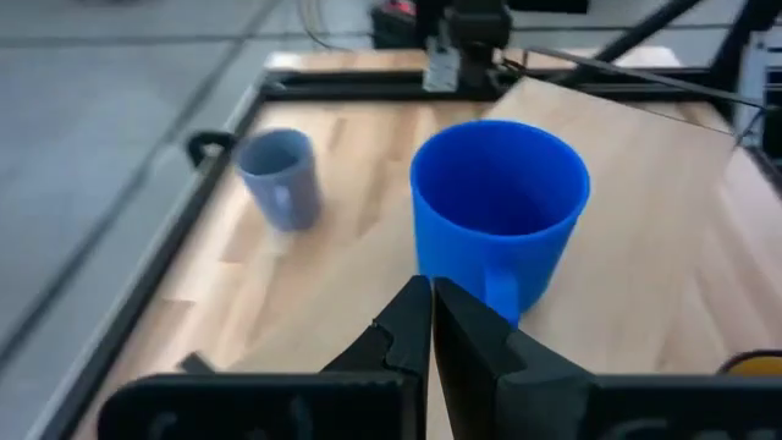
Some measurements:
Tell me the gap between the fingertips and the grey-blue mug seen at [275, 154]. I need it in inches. 16.3 inches in a straight line.
